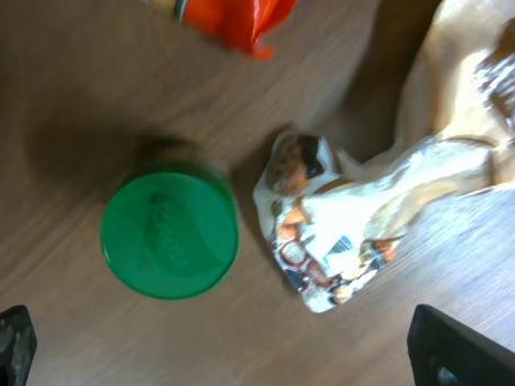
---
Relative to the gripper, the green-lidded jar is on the left.
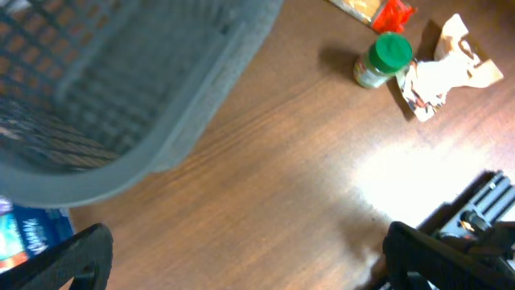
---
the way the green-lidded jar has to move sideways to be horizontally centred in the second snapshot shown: left.
